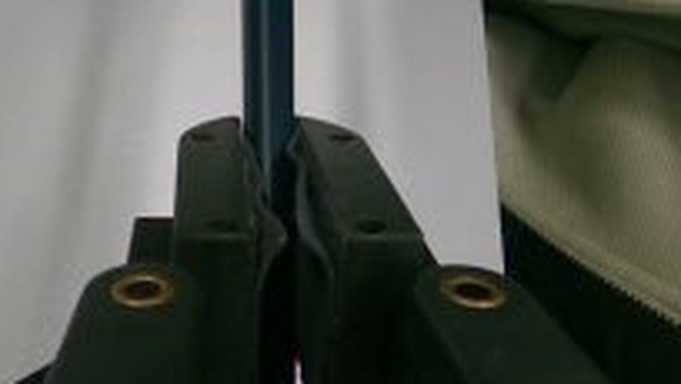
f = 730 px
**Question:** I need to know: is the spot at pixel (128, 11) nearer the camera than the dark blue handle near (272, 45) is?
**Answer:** nope

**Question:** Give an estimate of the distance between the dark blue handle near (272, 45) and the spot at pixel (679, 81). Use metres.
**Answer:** My estimate is 0.230 metres.

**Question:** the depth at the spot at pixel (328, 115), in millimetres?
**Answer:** Maybe 214 millimetres.

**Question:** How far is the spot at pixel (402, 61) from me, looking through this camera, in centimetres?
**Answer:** 23.1 centimetres from the camera.

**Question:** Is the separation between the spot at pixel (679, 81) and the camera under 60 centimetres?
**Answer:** yep

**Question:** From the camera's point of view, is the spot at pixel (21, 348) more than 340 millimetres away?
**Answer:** nope

